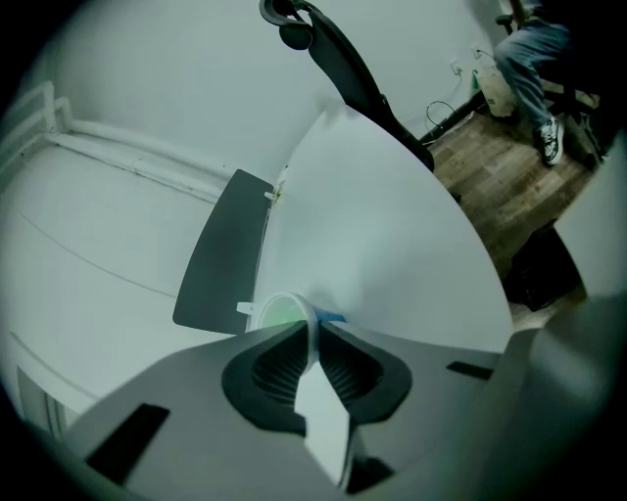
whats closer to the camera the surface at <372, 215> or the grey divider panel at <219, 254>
the surface at <372, 215>

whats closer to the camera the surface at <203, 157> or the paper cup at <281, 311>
the paper cup at <281, 311>

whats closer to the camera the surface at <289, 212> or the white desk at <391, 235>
the white desk at <391, 235>

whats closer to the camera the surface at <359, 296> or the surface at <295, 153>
the surface at <359, 296>

